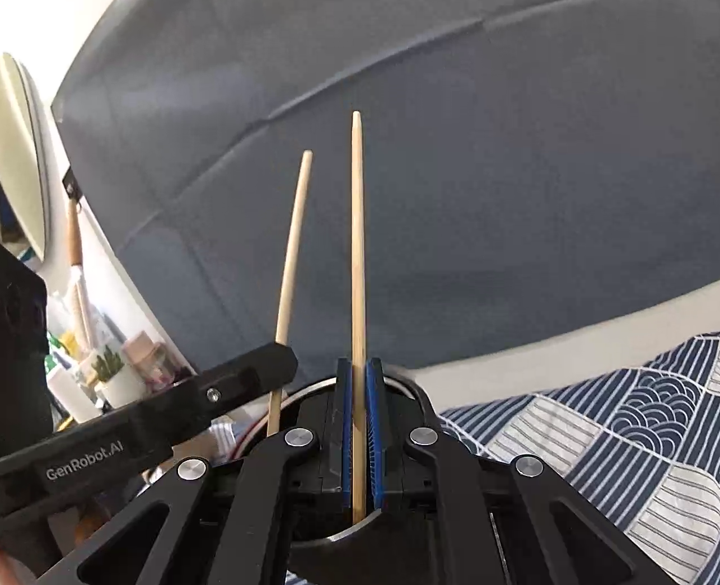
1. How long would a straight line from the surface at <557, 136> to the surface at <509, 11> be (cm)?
roughly 11.0 centimeters
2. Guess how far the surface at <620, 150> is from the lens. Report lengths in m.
Around 0.210 meters.
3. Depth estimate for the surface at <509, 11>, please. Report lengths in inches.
I'd estimate 7.1 inches.
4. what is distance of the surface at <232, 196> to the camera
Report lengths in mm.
That's 340 millimeters.
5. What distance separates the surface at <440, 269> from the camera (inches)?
It's 12.6 inches away.
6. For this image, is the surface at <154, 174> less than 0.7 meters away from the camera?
Yes
